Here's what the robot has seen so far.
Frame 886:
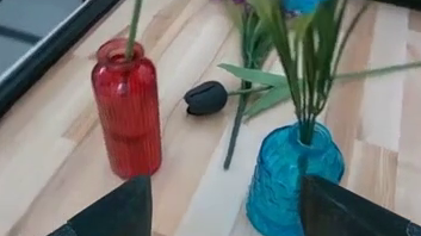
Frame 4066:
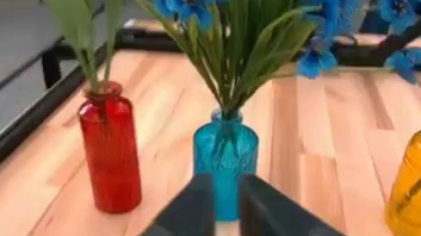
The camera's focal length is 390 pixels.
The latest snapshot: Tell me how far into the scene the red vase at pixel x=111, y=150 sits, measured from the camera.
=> 368 mm
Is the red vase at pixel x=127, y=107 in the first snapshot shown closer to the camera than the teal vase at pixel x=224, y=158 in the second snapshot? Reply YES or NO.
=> YES
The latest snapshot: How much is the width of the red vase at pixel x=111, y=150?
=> 49 mm
